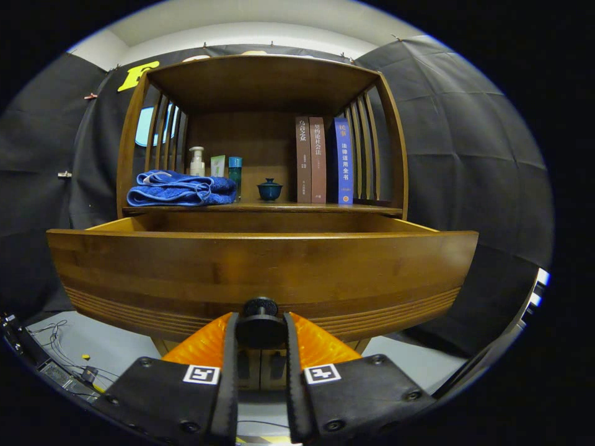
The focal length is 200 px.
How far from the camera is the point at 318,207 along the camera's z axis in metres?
0.33

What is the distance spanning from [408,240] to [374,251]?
0.04m

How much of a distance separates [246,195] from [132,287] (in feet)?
1.79

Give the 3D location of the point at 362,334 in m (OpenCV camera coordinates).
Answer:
(0.074, 0.130, 0.174)

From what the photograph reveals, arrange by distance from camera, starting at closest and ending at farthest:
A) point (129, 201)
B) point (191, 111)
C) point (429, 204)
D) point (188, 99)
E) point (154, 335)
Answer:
point (154, 335), point (129, 201), point (188, 99), point (191, 111), point (429, 204)

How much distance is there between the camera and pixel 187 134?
0.56 meters

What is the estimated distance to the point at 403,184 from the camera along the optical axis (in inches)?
13.83

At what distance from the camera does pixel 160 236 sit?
13.1 cm

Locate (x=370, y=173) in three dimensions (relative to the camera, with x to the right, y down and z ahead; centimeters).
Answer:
(19.4, -14.8, 49.3)

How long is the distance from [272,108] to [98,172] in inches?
41.44

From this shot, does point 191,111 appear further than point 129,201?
Yes

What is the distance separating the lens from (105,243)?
0.12 meters

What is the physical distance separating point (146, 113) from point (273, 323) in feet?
4.24

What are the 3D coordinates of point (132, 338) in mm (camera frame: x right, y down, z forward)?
(-491, 416, 365)

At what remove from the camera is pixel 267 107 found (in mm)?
583

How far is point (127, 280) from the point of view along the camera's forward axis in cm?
12.8

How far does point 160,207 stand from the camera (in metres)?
0.28

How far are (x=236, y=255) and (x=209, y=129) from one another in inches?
25.56

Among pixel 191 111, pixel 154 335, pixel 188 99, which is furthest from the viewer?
pixel 191 111

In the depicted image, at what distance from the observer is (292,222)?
15.68 inches

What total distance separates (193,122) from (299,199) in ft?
1.63

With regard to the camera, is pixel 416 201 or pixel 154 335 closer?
pixel 154 335

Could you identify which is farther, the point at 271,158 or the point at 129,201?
the point at 271,158
